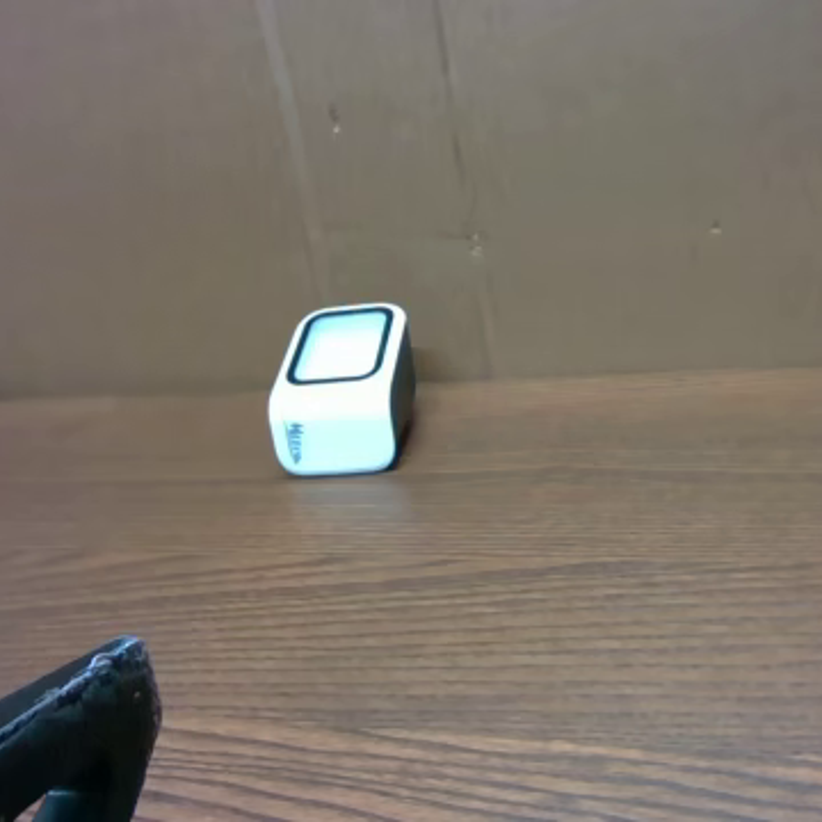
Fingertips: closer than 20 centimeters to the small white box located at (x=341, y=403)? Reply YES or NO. NO.
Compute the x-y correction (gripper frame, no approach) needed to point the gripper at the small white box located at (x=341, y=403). Left 12.2 centimeters, down 13.9 centimeters.
